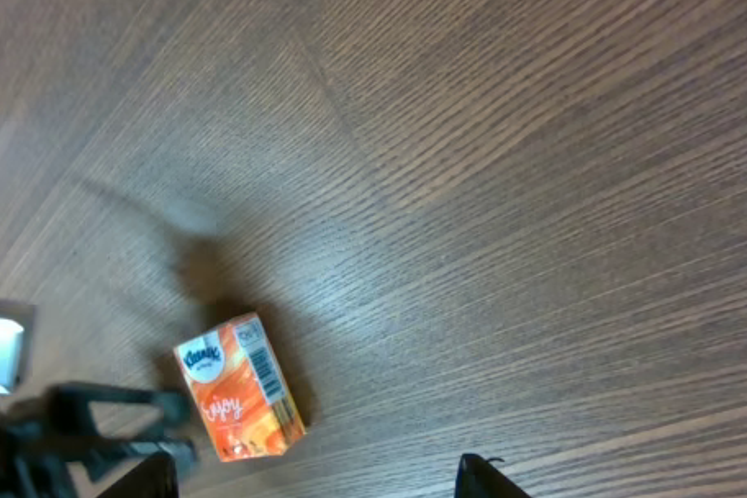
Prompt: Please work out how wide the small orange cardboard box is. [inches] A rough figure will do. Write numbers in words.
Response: Two inches

